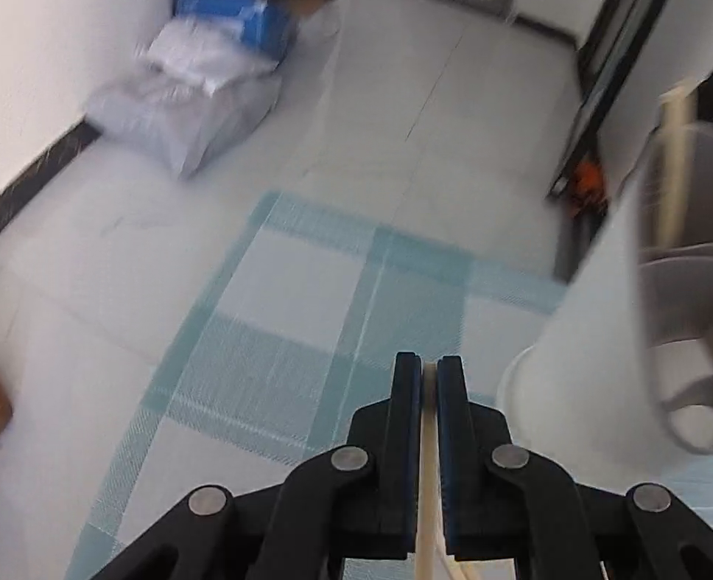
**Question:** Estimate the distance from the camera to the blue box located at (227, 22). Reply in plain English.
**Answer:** The distance from the camera to the blue box located at (227, 22) is 1022 mm.

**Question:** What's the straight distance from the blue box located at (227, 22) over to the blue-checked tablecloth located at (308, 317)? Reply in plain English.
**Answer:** The Euclidean distance from the blue box located at (227, 22) to the blue-checked tablecloth located at (308, 317) measures 1085 mm.

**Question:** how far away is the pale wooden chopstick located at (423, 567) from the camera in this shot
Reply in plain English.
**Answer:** Seen from the camera, the pale wooden chopstick located at (423, 567) lies at a depth of 109 mm.

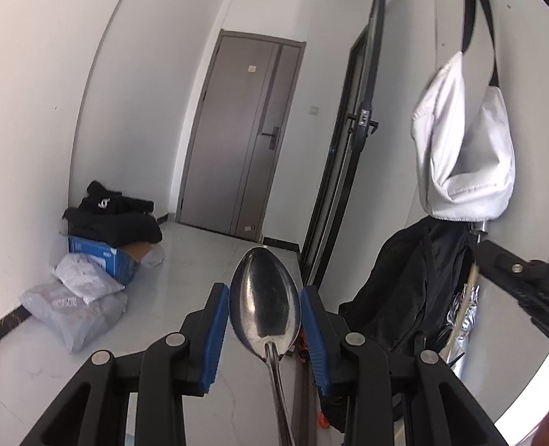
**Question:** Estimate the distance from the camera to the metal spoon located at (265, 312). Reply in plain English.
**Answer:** The distance from the camera to the metal spoon located at (265, 312) is 115 mm.

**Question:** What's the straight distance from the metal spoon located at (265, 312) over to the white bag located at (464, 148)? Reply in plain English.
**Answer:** The Euclidean distance from the metal spoon located at (265, 312) to the white bag located at (464, 148) measures 445 mm.

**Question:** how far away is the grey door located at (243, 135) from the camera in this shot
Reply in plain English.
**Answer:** Seen from the camera, the grey door located at (243, 135) lies at a depth of 2241 mm.

